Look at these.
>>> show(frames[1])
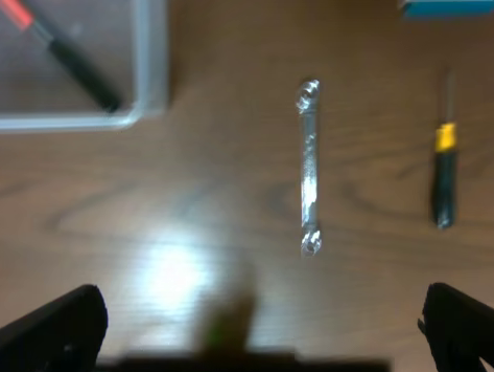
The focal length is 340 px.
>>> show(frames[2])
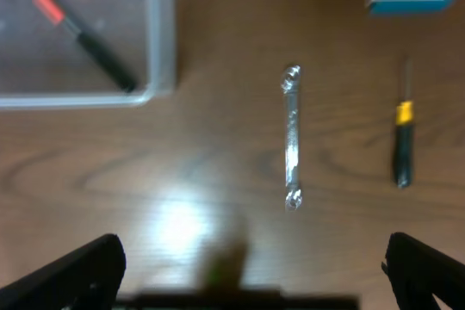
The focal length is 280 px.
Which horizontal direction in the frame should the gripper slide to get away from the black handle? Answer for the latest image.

Right

